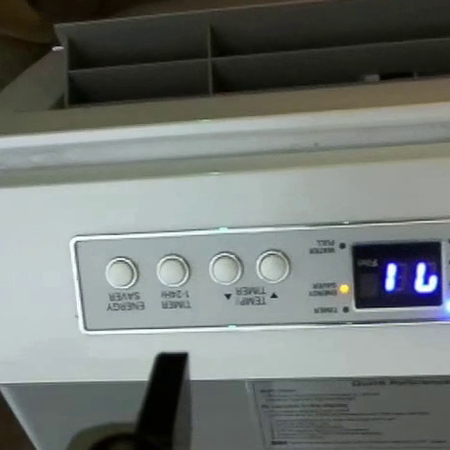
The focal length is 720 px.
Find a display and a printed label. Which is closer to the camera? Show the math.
Display: at (396, 265), depth ≈ 32.9 cm
Printed label: at (391, 412), depth ≈ 38.3 cm
Comparison: 32.9 < 38.3
Closer to the camera: display
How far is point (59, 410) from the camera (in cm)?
40.6
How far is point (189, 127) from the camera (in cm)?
33.6
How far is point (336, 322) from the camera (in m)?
0.340
